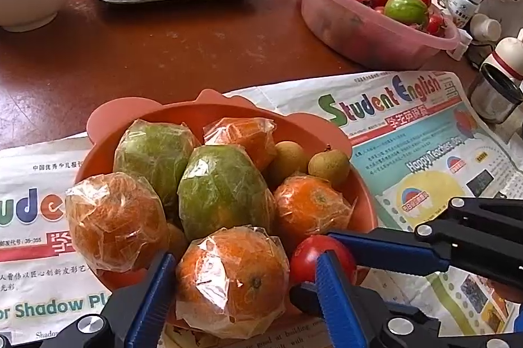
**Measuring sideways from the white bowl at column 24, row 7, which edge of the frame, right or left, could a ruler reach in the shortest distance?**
left

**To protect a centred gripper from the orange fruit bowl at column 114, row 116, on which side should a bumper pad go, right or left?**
left

